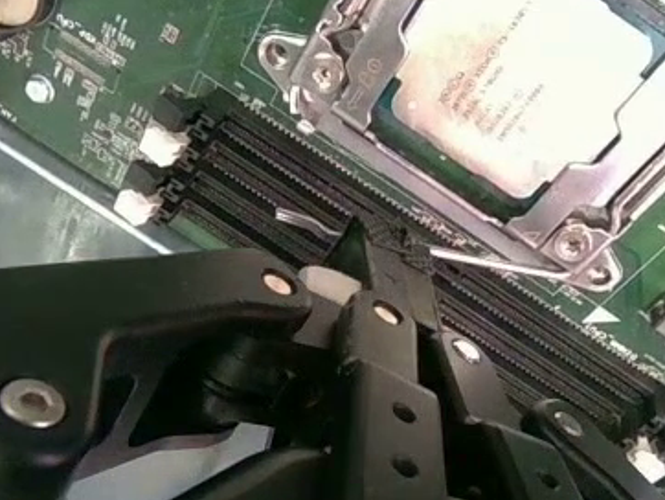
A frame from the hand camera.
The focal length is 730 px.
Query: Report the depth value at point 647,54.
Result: Approximately 0.145 m.
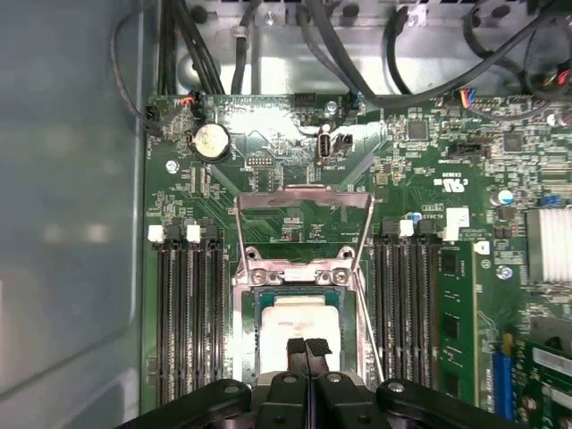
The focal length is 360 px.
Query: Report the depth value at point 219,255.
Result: Approximately 0.204 m.
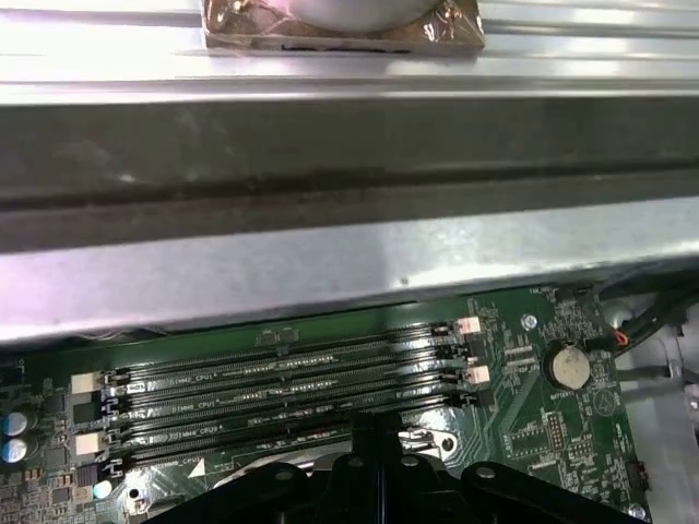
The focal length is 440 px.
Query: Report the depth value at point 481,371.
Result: Approximately 0.178 m.
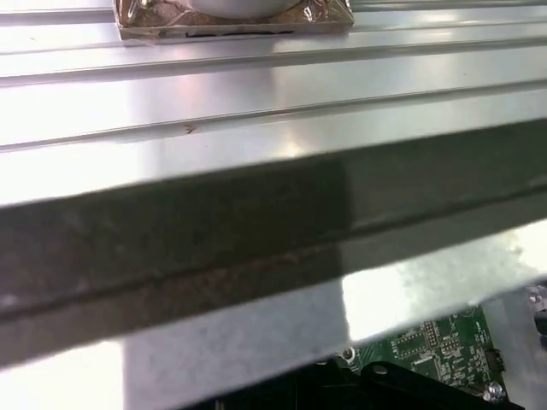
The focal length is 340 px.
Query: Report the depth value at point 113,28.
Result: Approximately 0.207 m.
